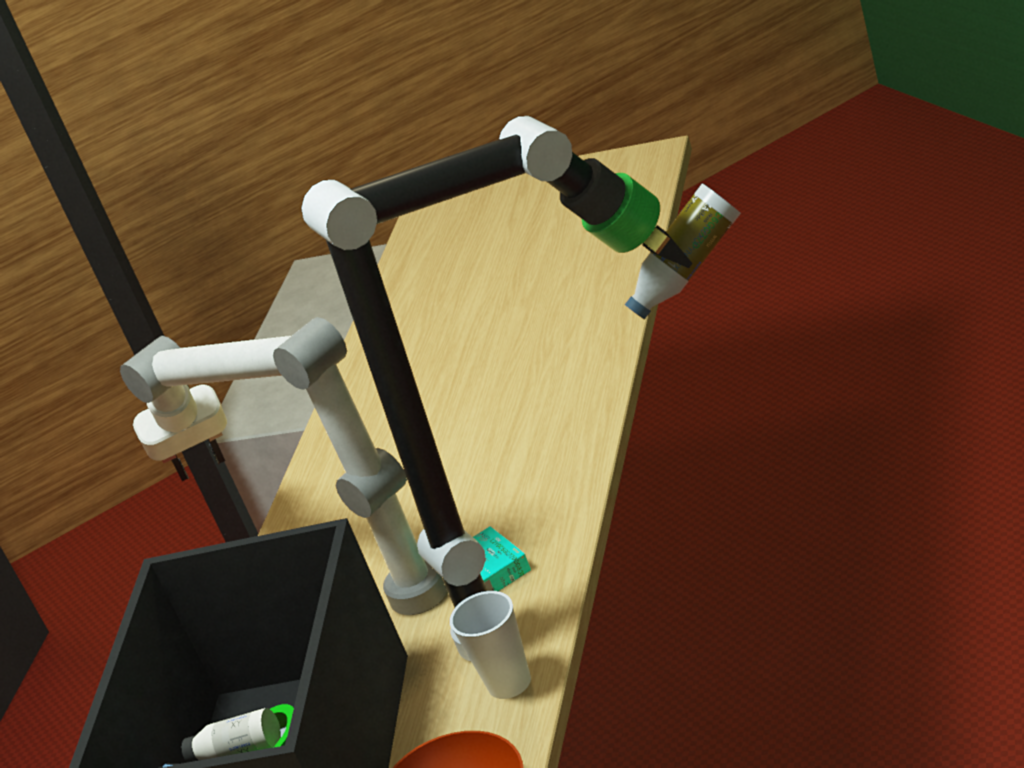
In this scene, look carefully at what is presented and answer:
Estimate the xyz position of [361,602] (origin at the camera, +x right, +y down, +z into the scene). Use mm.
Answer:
(-174, 253, 2231)

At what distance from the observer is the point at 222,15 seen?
429.4 centimetres

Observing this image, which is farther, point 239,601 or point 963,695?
point 963,695

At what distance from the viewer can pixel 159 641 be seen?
226.9cm

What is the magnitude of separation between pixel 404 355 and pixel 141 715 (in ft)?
1.678

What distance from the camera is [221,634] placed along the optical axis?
2346 mm

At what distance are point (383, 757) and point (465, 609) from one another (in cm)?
19.2

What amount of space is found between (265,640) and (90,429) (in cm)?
227.9

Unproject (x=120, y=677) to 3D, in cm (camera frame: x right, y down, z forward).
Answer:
(-43.7, 32.8, 215.1)

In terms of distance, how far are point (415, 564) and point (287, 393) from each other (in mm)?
1414

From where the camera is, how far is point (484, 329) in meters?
2.954

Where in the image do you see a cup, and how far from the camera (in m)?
[492, 642], 2.181 m

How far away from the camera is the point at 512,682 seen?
2.225 m

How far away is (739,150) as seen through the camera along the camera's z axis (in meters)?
5.088

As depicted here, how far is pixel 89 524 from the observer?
4576mm

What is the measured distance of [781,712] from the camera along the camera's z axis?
11.054 feet

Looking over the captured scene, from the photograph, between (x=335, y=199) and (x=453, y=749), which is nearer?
(x=335, y=199)
